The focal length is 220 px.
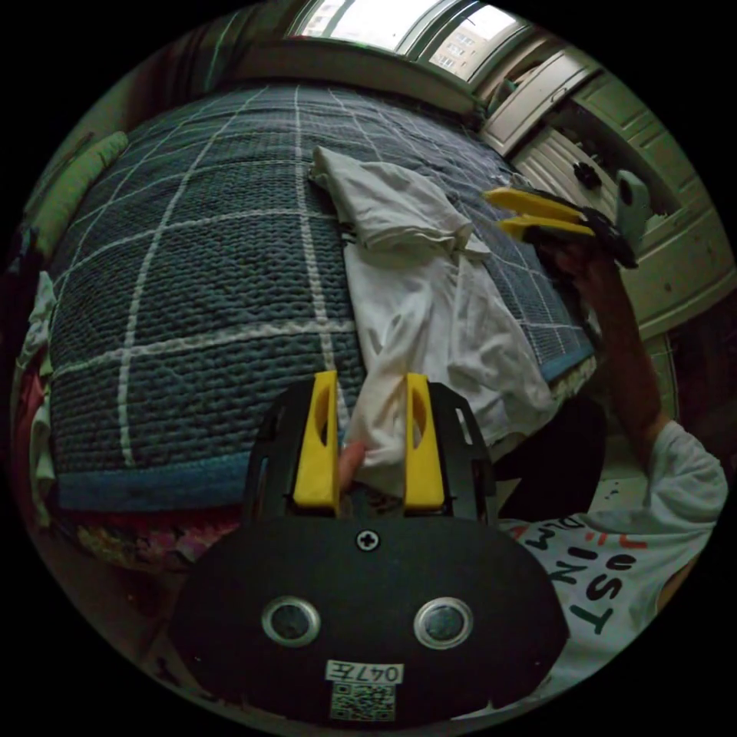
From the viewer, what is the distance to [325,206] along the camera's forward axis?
235 mm

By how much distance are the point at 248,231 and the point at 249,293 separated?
9.0 cm

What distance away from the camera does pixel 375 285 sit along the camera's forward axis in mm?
216

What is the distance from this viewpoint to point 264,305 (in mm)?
171

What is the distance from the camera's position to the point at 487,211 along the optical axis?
0.467 metres

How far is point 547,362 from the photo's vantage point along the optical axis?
0.347 meters

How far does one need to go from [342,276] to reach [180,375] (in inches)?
7.08

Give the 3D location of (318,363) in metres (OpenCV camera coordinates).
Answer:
(-0.044, -0.009, 0.176)

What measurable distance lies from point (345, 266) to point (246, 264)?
0.342ft

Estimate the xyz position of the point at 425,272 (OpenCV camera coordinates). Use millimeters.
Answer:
(67, -124, 244)

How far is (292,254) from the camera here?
0.194 metres

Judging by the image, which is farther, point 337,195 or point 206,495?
point 337,195

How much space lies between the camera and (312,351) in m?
0.177

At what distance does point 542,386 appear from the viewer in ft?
0.924

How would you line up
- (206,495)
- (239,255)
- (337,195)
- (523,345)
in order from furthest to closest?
(523,345) > (337,195) > (239,255) > (206,495)

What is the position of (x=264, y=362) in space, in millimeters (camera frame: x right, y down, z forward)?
(-84, -9, 158)

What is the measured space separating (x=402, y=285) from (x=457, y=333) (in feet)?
0.276

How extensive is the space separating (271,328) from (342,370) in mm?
71

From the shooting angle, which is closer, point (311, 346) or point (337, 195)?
point (311, 346)

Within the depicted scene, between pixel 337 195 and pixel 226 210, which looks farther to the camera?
pixel 337 195

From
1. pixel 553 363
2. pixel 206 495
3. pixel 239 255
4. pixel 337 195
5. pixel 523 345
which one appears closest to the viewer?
pixel 206 495

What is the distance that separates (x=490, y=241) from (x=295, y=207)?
434 mm

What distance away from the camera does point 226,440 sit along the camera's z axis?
0.134 meters
